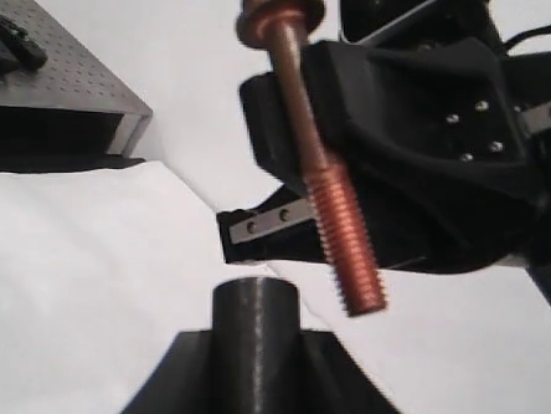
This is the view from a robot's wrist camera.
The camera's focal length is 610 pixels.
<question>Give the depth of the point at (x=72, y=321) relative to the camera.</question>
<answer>Seen from the camera, the point at (x=72, y=321) lies at a depth of 20.7 inches.</answer>
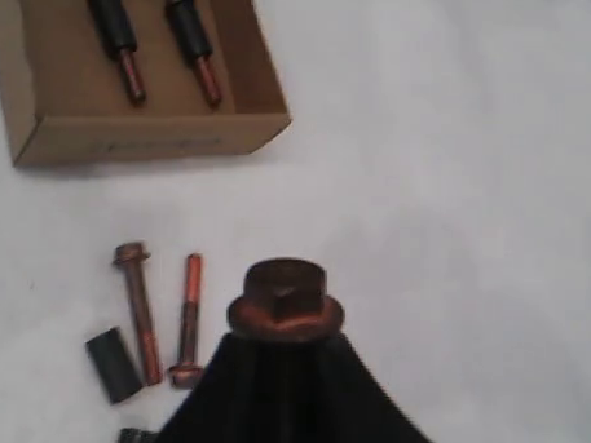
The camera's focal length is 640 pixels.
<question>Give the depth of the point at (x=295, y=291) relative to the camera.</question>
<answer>Seen from the camera, the point at (x=295, y=291) lies at a depth of 3.9 inches.</answer>
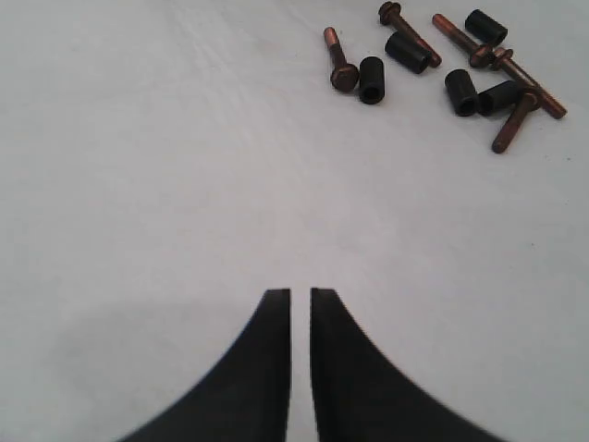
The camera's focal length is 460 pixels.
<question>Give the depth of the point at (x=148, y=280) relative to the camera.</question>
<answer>Seen from the camera, the point at (x=148, y=280) lies at a depth of 7.4 inches.</answer>
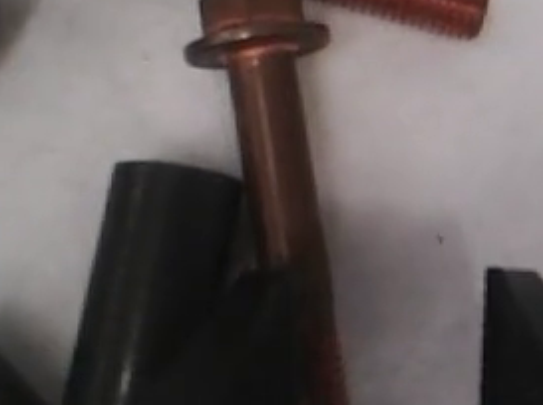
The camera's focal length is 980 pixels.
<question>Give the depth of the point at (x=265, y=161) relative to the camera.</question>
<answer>Seen from the camera, the point at (x=265, y=161) lies at a depth of 4.8 inches.</answer>
